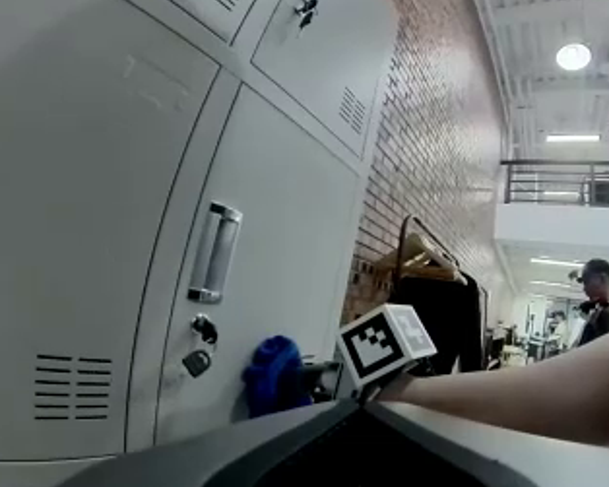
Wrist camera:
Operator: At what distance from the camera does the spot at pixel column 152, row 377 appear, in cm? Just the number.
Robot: 26.8
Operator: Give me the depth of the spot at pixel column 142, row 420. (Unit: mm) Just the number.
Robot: 257
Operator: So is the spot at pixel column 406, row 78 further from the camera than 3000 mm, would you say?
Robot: No
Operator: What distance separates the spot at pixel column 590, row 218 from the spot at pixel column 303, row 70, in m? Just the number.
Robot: 5.177
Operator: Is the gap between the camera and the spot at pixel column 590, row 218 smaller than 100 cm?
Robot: No
